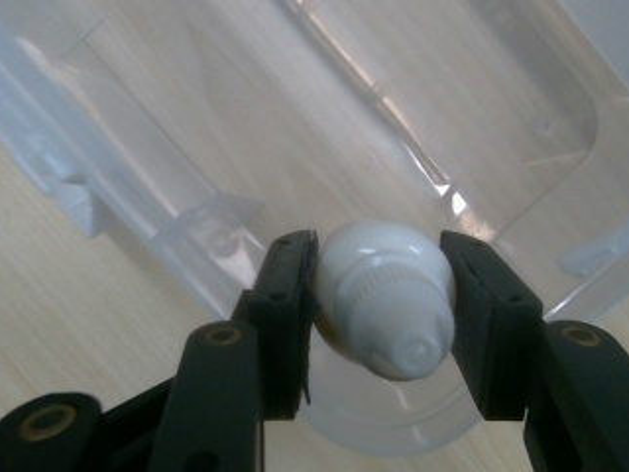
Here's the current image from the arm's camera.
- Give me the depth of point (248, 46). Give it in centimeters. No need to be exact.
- 22 cm
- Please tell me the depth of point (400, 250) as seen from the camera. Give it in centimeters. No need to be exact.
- 8 cm
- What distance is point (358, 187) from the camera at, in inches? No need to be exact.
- 9 in
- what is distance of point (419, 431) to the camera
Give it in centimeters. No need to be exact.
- 23 cm
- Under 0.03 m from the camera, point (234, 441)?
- No
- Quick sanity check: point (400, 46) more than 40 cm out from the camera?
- No
